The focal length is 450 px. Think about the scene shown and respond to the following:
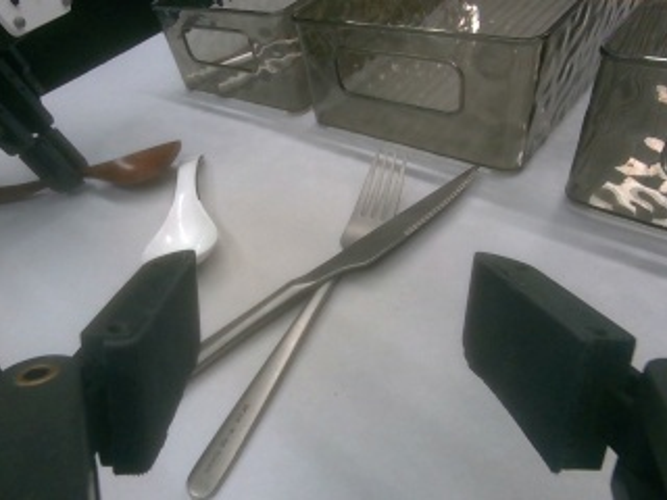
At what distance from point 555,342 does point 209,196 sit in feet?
0.83

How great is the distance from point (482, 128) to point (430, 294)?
100 millimetres

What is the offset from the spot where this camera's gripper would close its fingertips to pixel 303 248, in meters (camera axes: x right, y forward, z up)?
(-0.015, 0.135, 0.007)

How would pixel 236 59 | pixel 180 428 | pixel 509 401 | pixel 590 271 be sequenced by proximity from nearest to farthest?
1. pixel 509 401
2. pixel 180 428
3. pixel 590 271
4. pixel 236 59

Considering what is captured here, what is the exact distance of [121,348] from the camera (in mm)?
64

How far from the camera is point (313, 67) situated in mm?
298

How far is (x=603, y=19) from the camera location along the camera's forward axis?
0.27 metres

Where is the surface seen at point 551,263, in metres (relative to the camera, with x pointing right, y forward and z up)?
(0.099, 0.218, -0.006)

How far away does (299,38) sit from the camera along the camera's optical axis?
0.29 meters

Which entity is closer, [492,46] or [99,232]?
[492,46]

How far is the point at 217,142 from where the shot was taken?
341 mm

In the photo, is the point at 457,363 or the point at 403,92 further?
the point at 403,92

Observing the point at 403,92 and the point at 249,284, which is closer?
the point at 249,284

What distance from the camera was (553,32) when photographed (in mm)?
215

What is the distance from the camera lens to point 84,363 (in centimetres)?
6.5

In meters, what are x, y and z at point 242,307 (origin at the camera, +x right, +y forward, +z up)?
(-0.046, 0.226, -0.029)

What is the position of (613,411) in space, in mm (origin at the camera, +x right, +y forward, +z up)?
(41, 71, -24)

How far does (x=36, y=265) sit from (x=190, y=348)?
0.794 feet

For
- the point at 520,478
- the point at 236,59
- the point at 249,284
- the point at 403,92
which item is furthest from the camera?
the point at 236,59

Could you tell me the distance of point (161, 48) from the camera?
0.50m

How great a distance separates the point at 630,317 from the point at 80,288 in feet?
0.90

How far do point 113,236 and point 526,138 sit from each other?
251 mm

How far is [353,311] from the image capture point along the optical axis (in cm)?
21.5

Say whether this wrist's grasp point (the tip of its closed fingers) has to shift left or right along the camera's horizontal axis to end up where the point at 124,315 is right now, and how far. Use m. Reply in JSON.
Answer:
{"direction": "left", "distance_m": 0.032}

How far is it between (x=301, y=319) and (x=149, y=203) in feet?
0.52

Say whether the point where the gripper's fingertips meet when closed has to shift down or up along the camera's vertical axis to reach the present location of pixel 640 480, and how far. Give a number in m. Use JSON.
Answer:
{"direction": "down", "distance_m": 0.024}

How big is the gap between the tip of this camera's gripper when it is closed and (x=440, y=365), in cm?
9.9
